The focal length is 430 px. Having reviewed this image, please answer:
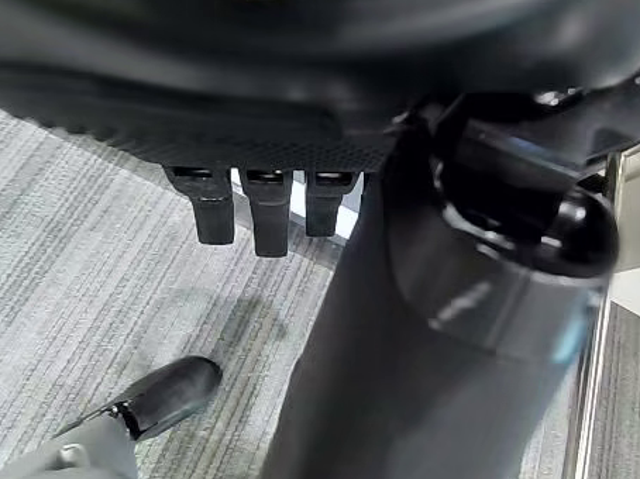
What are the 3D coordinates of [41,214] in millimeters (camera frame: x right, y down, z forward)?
(-386, -35, 610)

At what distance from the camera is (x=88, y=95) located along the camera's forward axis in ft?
0.202

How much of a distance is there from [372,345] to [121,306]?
61.5cm

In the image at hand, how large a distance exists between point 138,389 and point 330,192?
504 millimetres

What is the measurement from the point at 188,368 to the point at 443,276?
561 millimetres

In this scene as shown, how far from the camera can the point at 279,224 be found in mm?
171

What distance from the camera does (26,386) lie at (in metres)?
0.560

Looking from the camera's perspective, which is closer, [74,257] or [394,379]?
[394,379]

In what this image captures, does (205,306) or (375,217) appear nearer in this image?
(375,217)

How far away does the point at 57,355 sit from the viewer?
576 millimetres

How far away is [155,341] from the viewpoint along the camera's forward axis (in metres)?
0.614

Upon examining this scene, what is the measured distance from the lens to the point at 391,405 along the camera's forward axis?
2.78 inches

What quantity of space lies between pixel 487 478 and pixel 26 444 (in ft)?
2.123

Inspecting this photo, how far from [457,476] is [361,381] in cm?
2.2

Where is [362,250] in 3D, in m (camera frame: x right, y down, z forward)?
(0.007, 0.002, 0.072)

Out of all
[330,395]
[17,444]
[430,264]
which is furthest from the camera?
[17,444]

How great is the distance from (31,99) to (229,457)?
638mm

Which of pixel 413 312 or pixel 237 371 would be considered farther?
pixel 237 371

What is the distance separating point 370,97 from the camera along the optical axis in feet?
0.198

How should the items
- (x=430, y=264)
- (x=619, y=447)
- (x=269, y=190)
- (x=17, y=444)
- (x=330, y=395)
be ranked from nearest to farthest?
(x=430, y=264) < (x=330, y=395) < (x=269, y=190) < (x=17, y=444) < (x=619, y=447)

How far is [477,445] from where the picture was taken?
6.8cm

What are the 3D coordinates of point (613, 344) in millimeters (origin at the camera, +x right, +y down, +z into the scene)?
(627, 223, 901)

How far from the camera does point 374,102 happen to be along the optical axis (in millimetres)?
61
